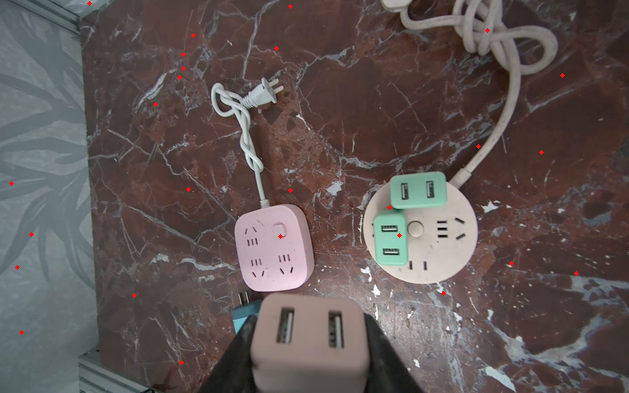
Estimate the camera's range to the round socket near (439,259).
21.0 cm

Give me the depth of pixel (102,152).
45.9 cm

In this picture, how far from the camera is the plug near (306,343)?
7.5 cm

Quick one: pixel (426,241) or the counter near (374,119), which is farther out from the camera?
the counter near (374,119)

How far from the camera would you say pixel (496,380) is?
22.0 cm

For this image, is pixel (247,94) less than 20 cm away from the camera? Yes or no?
no

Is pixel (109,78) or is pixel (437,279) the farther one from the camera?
pixel (109,78)

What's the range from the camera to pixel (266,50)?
30.6 cm

